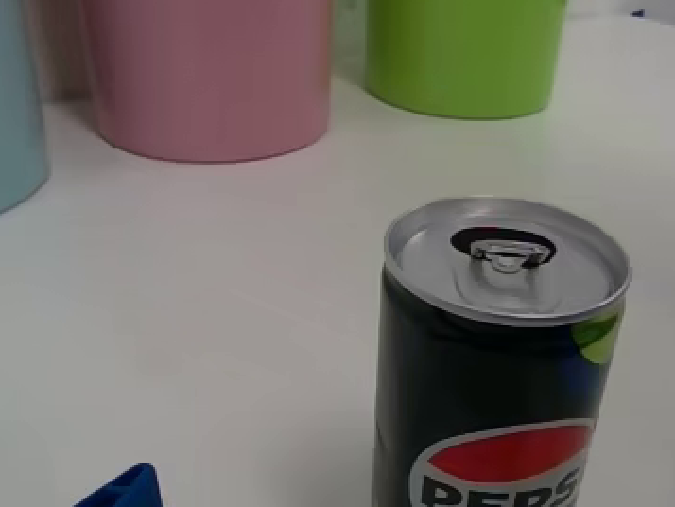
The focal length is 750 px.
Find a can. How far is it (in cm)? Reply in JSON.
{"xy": [501, 419], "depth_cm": 14.9}
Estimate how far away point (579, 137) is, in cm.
53.0
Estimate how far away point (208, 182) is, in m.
0.421
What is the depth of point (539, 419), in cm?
15.0
